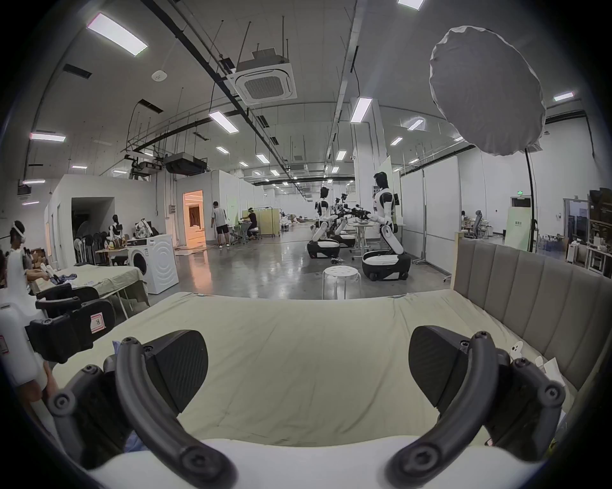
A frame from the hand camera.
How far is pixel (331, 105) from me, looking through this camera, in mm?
Roughly 5459 mm.
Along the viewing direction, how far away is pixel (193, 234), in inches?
281.1 in or so.
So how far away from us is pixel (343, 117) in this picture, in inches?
Close to 228.0 in.
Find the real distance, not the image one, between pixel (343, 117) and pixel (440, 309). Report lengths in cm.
731.5 cm
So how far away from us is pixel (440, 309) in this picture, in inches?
29.4 in or so.
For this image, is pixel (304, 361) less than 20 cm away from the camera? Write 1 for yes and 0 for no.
0
